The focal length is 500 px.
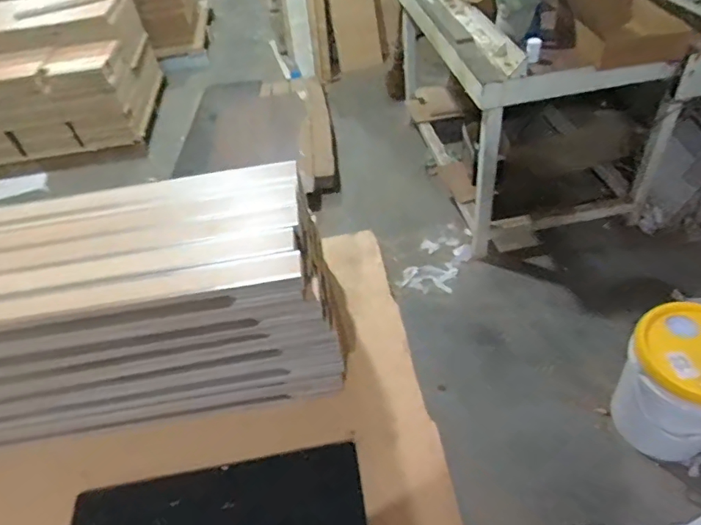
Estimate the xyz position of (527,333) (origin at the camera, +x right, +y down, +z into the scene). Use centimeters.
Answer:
(64.2, 26.0, 180.6)

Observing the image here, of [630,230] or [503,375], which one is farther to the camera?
[630,230]

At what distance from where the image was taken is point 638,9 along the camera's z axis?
4.981 feet

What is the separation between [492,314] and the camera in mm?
1843

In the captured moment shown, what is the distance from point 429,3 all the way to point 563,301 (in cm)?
120.5

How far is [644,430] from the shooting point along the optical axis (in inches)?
54.30

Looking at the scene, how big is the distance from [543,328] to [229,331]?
4.830 ft

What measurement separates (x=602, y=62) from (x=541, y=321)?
0.892 meters

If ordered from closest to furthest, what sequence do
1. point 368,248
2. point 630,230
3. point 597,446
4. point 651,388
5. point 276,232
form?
point 276,232
point 368,248
point 651,388
point 597,446
point 630,230

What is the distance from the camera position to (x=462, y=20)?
68.22 inches

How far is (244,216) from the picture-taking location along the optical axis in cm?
63.2

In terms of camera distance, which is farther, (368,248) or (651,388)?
(651,388)

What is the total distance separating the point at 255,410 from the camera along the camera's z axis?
70.5 centimetres

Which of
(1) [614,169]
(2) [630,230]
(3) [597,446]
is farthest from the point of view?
(1) [614,169]

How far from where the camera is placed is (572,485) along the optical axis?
1464 mm

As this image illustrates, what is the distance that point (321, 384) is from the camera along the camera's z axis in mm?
690

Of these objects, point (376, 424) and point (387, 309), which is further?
point (387, 309)

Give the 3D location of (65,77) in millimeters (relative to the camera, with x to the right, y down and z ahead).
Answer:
(-1371, -892, 2464)

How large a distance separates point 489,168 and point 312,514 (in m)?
1.421

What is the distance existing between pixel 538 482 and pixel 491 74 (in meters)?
1.219

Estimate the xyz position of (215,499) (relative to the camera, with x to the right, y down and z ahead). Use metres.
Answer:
(-0.168, 0.297, 0.633)

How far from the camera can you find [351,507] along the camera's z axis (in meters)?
0.631

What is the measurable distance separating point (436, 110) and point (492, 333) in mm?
1256
